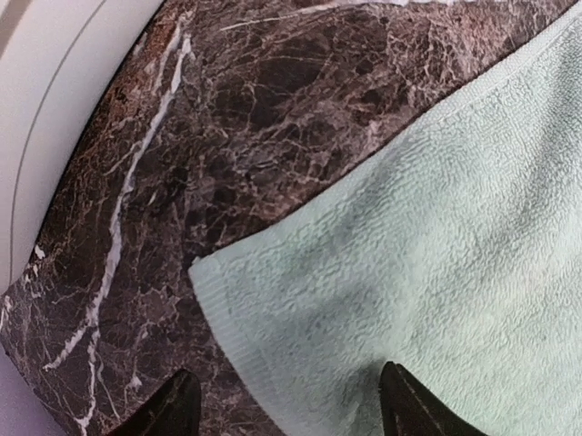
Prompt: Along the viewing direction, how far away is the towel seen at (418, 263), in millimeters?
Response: It's 95 millimeters away.

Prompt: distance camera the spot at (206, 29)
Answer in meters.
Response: Maybe 0.110 meters.

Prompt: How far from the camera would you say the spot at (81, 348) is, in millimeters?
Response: Looks like 141 millimeters.

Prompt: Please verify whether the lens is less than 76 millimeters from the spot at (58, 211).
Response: nope

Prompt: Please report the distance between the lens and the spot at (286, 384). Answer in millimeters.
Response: Depth: 107 millimeters.

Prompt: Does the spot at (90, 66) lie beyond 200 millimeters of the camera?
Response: nope

